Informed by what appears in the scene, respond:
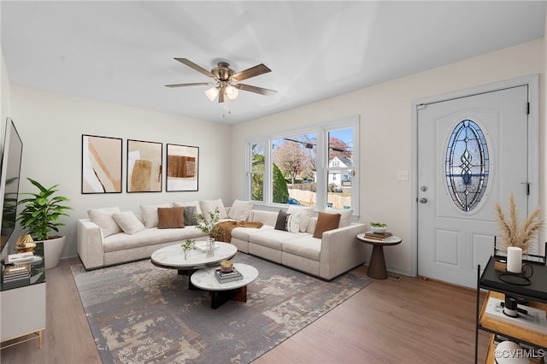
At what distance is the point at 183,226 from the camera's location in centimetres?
452

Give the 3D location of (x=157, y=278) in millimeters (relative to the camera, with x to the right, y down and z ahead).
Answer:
(-1448, 1202, 3143)

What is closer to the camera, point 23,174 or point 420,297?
point 420,297

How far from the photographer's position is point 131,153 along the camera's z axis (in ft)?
15.3

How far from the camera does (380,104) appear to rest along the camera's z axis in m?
3.59

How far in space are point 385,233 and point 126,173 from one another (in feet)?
14.6

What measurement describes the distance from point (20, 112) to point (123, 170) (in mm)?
1552

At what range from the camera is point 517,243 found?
1.60 metres

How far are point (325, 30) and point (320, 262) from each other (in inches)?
99.8

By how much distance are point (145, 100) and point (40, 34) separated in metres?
1.93

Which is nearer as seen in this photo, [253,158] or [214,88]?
[214,88]

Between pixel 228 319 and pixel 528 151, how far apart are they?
3.34 m

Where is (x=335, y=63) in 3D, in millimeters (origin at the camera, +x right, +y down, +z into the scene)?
(723, -1381, 2934)

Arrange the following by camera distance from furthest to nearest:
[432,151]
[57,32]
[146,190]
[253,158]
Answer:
[253,158] → [146,190] → [432,151] → [57,32]

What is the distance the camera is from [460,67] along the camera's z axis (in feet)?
9.58

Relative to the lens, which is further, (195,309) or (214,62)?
(214,62)

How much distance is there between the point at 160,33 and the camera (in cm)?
235

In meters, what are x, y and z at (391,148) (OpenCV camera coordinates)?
(1.64, -0.47, 3.49)

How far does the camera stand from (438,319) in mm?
2250

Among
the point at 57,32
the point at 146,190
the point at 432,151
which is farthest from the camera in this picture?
the point at 146,190

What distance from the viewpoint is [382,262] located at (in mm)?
3221

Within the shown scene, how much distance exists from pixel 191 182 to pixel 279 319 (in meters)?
3.97

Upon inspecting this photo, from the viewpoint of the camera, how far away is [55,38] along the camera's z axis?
243 cm
